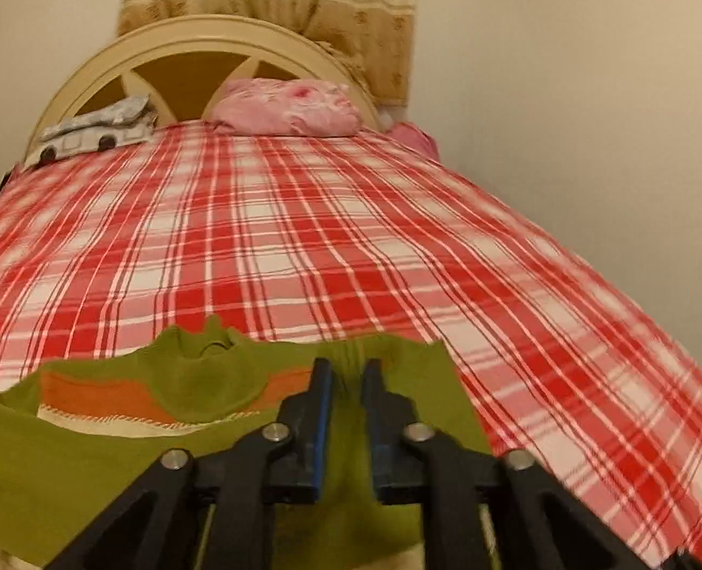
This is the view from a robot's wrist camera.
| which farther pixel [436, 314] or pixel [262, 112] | Pixel [262, 112]. |
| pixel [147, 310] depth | 30.1 centimeters. |
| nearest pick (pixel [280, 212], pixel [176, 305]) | Pixel [176, 305]. |
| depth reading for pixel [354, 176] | 72.6 centimeters. |
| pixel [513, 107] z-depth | 134.5 centimeters. |
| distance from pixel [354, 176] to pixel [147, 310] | 55.4 centimeters. |
